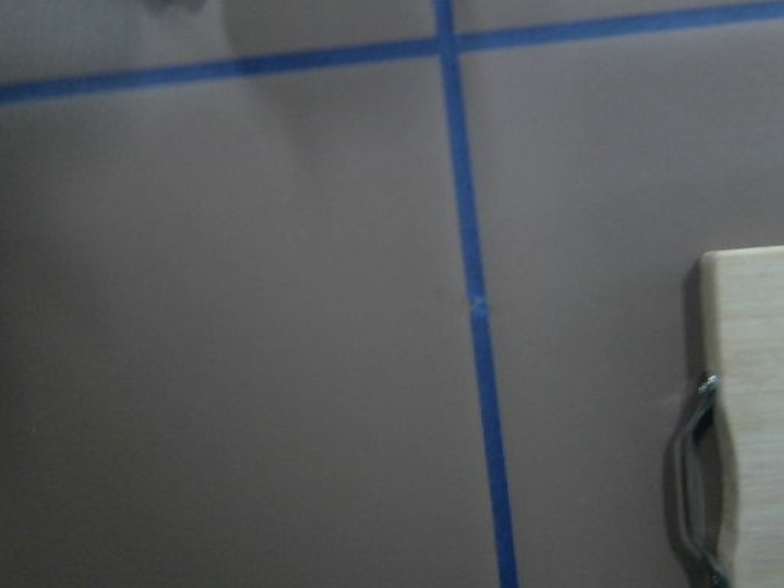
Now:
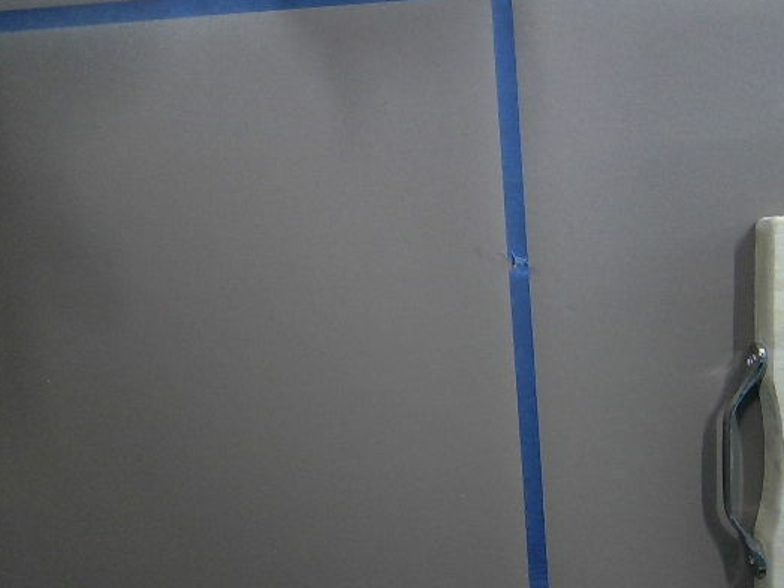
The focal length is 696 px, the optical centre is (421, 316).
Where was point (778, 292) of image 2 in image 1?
[724, 322]
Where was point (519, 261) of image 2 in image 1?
[478, 301]
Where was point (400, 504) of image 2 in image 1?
[374, 540]
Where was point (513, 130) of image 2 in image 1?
[467, 180]
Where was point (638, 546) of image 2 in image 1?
[605, 571]
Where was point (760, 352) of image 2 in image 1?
[711, 380]
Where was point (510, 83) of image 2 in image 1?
[462, 136]
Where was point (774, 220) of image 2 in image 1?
[716, 255]
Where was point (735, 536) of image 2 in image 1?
[698, 557]
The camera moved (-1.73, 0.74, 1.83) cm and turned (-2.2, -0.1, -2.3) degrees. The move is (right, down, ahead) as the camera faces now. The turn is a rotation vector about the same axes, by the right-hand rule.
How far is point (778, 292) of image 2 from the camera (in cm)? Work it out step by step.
In image 1: (724, 322)
Lens distortion: small
With the camera's turn undone = (724, 322) rotated by (2.2, 0.1, 2.3) degrees = (726, 307)
Shift in x = 726 − 778 = -52 px
Pixels from centre = 726 − 421 = 305 px
Depth = (focal length × move right − pixels from centre × move ahead) ÷ shift = (696 × (-1.73) − 305 × 1.83) ÷ (-52) = (-1204.08 − 558.15) ÷ (-52) = -1762.23 ÷ (-52) = 33.9 cm
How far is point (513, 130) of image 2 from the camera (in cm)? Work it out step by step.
In image 1: (467, 180)
Lens distortion: small
With the camera's turn undone = (467, 180) rotated by (2.2, 0.1, 2.3) degrees = (475, 154)
Shift in x = 475 − 513 = -38 px
Pixels from centre = 475 − 421 = 54 px
Depth = (focal length × move right − pixels from centre × move ahead) ÷ shift = (696 × (-1.73) − 54 × 1.83) ÷ (-38) = (-1204.08 − 98.82) ÷ (-38) = -1302.9 ÷ (-38) = 34.3 cm
